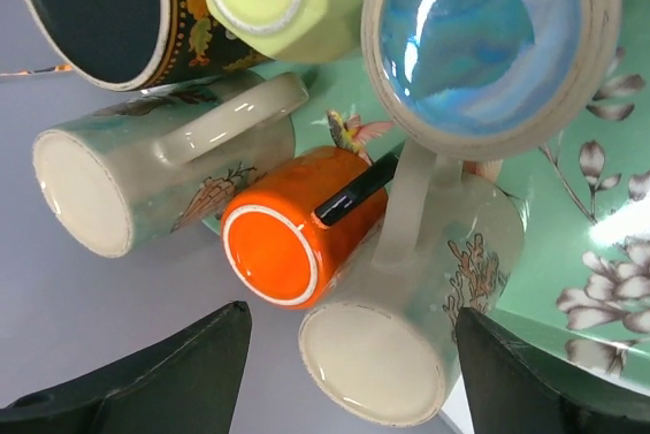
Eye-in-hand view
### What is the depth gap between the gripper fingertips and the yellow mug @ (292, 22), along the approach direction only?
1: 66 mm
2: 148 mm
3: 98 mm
3

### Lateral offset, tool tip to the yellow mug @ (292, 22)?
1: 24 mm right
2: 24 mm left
2

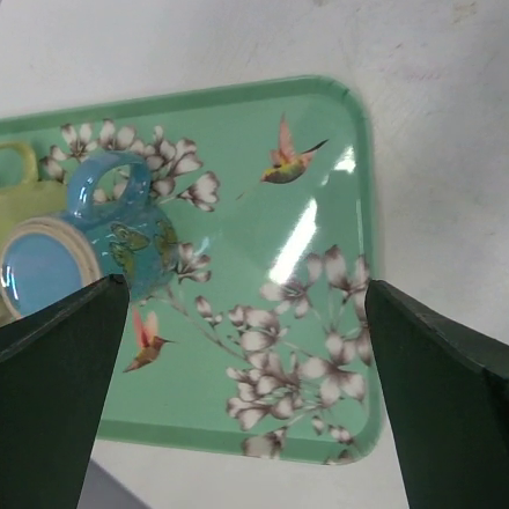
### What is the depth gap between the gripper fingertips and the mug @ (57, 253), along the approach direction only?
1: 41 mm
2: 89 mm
2

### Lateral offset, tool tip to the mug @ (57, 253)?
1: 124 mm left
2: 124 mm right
1

